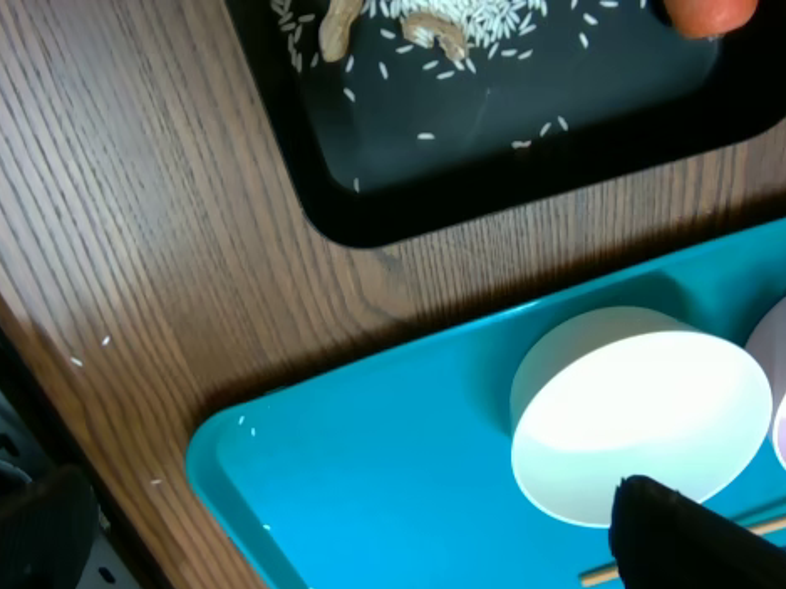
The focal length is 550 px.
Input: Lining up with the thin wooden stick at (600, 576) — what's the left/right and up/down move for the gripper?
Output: 17.1 centimeters right, 26.3 centimeters down.
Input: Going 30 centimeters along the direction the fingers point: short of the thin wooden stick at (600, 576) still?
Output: No.
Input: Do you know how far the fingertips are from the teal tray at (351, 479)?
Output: 24.6 centimeters.
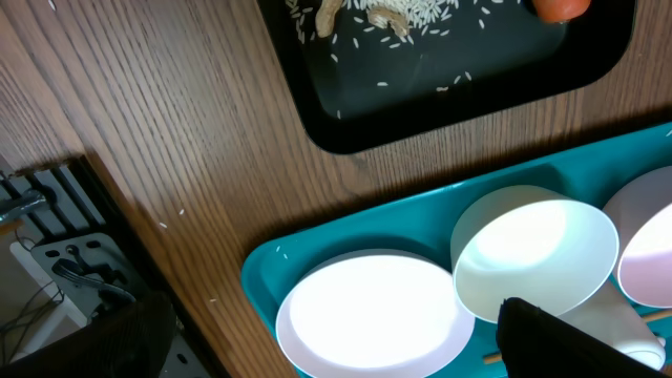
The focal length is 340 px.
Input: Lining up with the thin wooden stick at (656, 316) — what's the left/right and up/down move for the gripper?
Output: 31.9 centimeters right, 18.9 centimeters down.
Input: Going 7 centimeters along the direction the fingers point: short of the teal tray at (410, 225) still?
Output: Yes.
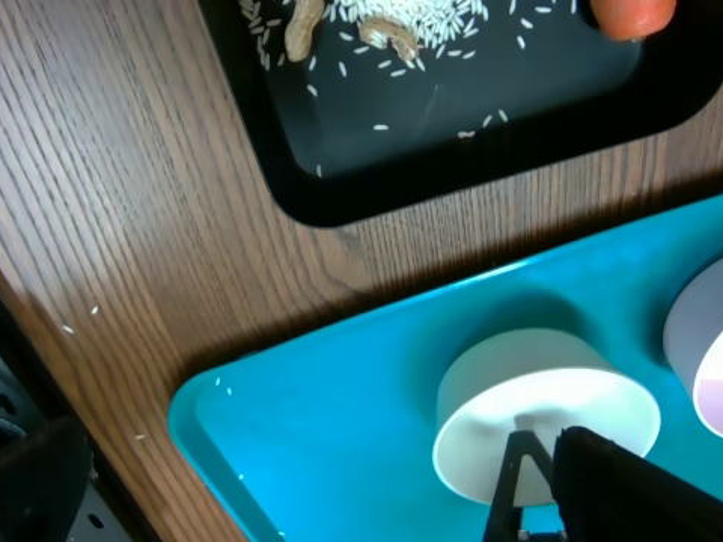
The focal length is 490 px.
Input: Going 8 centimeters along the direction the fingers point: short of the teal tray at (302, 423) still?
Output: Yes.
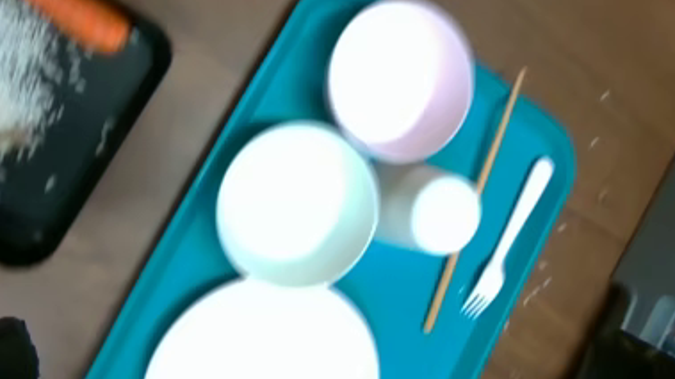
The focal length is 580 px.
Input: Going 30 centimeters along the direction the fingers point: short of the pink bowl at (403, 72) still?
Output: Yes.
